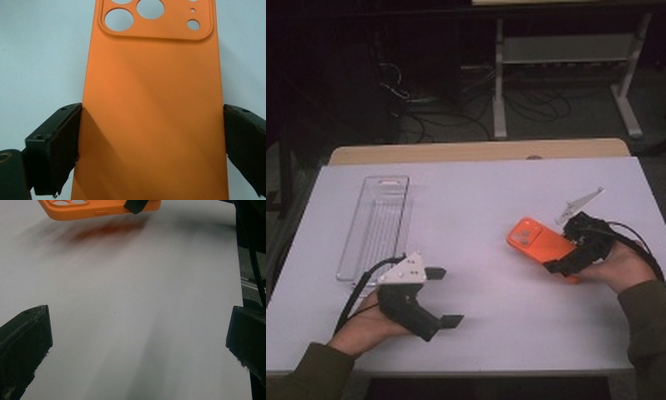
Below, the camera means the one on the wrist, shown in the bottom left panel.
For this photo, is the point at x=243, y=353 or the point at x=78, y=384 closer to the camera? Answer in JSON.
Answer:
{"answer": "point at x=243, y=353"}
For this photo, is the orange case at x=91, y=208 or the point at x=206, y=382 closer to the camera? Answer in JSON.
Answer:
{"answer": "point at x=206, y=382"}
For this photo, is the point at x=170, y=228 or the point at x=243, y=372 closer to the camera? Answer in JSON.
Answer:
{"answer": "point at x=243, y=372"}
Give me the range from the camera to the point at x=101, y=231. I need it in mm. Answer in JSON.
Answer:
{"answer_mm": 273}
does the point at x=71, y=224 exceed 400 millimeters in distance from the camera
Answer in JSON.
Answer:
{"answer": false}
